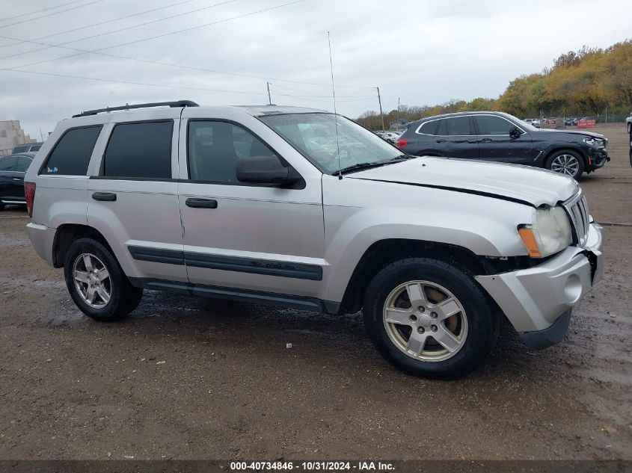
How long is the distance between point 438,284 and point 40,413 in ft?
8.96

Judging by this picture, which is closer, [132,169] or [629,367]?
[629,367]

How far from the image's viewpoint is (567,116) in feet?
244

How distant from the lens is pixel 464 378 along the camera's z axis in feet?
12.1

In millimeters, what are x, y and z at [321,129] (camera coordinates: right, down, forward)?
(44, -892, 4602)

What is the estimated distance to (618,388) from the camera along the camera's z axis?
340 centimetres

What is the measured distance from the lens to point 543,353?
399cm

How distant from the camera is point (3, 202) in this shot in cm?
1470

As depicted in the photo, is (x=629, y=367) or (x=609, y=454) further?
(x=629, y=367)

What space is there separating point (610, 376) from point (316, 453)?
6.58ft

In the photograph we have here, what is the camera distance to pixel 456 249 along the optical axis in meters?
3.54

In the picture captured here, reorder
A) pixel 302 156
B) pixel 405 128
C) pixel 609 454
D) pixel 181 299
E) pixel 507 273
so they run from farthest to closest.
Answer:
1. pixel 405 128
2. pixel 181 299
3. pixel 302 156
4. pixel 507 273
5. pixel 609 454

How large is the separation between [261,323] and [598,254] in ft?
9.28

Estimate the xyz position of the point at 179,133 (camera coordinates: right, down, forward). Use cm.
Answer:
(-112, -85, 455)

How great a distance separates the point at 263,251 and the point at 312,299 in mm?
506

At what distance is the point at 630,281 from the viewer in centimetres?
536

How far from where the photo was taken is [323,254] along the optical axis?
385 cm

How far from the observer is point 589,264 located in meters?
3.58

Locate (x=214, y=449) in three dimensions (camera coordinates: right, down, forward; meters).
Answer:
(-0.57, 1.19, 3.08)

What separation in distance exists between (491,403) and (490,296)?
649 millimetres

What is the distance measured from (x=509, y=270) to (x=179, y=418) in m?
2.22

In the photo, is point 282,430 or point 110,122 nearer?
point 282,430

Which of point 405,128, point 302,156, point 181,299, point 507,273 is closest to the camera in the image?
point 507,273
